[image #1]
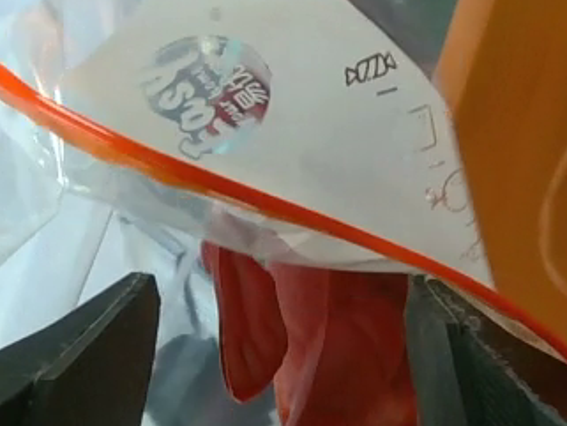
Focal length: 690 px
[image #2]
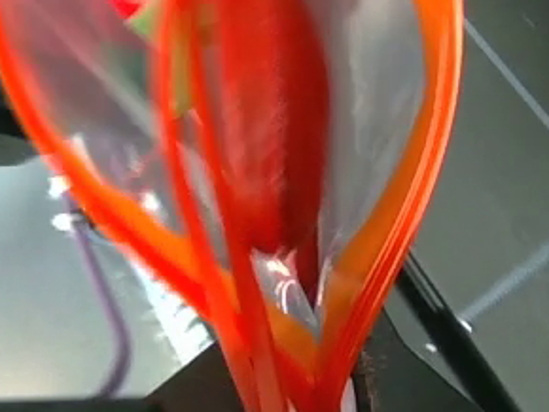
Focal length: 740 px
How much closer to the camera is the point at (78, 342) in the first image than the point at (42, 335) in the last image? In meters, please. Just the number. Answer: 0.358
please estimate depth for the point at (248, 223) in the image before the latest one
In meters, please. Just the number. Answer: 0.143
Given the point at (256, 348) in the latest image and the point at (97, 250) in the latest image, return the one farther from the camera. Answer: point at (97, 250) in the latest image
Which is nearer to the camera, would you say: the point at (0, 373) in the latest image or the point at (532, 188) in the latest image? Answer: point at (532, 188) in the latest image
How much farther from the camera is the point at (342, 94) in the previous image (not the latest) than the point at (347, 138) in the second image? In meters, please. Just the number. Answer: 0.030
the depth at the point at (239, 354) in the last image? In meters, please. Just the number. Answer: 0.096
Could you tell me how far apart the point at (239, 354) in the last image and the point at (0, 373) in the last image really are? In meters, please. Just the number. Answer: 0.446
